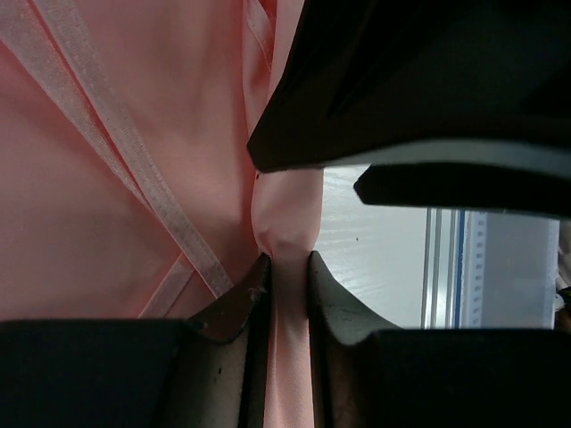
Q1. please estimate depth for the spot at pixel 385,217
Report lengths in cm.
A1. 22.4 centimeters

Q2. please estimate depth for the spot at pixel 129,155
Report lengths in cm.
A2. 11.0 centimeters

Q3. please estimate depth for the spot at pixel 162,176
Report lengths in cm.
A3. 11.8 centimeters

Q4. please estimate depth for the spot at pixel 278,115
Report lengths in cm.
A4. 10.0 centimeters

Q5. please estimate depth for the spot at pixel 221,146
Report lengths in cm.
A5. 13.5 centimeters

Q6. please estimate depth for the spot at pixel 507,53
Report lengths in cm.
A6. 5.3 centimeters

